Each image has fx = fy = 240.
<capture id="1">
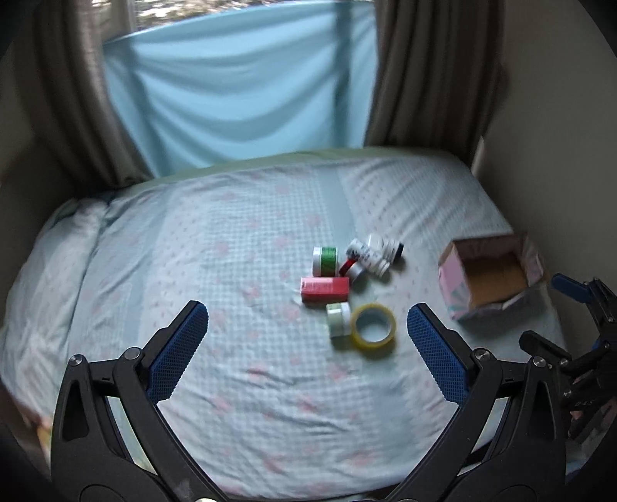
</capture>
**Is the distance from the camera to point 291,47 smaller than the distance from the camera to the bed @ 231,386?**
nope

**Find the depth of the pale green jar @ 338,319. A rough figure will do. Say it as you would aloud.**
four hundred thirty-six millimetres

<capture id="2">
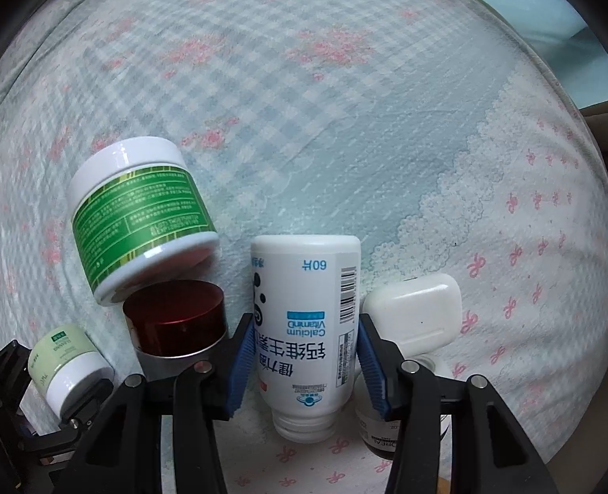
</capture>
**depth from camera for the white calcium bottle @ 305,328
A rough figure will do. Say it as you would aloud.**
eighty-four millimetres

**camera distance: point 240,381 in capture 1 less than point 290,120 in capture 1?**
yep

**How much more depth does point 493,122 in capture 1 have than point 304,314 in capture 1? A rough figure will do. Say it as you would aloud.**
two hundred twenty-one millimetres

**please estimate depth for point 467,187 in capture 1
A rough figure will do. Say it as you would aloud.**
seven hundred forty-seven millimetres

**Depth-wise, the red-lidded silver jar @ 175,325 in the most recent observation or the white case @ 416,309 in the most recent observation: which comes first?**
the red-lidded silver jar

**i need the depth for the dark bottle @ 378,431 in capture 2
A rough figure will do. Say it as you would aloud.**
eighty-six millimetres

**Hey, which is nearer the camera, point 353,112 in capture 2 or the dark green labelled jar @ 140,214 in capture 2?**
the dark green labelled jar @ 140,214 in capture 2

